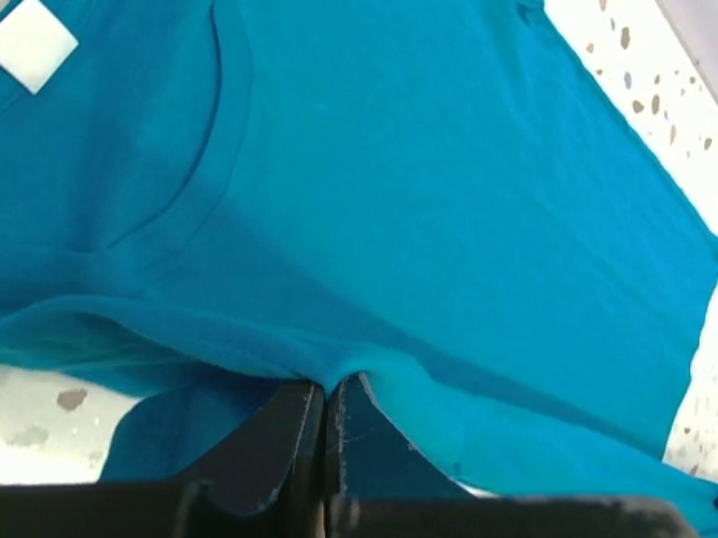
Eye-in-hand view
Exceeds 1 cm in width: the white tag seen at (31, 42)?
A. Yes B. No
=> A. Yes
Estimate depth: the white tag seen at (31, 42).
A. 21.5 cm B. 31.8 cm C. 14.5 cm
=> A. 21.5 cm
